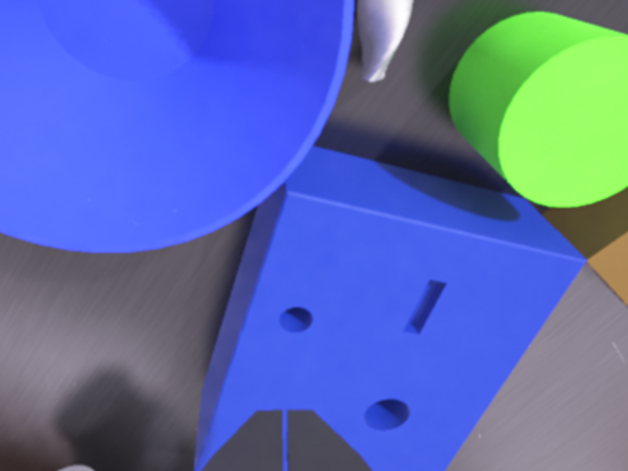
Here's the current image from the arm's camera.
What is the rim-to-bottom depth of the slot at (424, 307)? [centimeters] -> 0.3 centimeters
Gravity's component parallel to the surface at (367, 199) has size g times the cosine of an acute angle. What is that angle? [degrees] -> 0°
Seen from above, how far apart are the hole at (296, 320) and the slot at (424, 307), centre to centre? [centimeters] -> 3.0 centimeters
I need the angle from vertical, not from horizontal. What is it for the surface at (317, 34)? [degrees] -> 29°
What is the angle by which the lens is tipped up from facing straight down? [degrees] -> 33°
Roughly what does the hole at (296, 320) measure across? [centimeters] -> 0.8 centimeters
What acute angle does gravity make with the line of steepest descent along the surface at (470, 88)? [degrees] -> 0°
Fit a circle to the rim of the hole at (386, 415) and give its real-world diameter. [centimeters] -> 1.2 centimeters
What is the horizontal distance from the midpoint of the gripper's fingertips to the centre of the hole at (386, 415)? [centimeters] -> 4.2 centimeters
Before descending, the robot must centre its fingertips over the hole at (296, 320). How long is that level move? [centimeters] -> 0.6 centimeters
